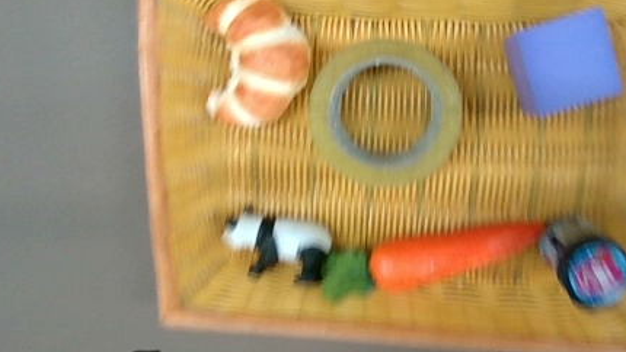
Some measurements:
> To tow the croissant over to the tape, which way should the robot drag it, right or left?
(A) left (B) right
(B) right
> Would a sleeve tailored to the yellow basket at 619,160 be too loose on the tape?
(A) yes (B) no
(A) yes
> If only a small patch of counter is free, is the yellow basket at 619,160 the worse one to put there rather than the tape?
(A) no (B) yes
(B) yes
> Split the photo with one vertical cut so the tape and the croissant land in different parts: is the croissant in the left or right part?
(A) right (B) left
(B) left
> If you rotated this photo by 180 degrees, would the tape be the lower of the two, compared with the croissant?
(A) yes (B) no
(B) no
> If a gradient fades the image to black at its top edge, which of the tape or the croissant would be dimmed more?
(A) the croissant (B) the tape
(A) the croissant
